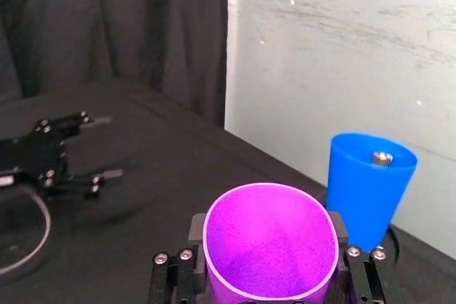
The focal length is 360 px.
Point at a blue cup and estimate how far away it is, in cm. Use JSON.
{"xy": [368, 182], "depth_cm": 24.6}
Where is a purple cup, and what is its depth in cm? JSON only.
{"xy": [267, 242], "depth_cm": 16.7}
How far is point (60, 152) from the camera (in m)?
0.367
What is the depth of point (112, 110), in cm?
71.5
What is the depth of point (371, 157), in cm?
28.6
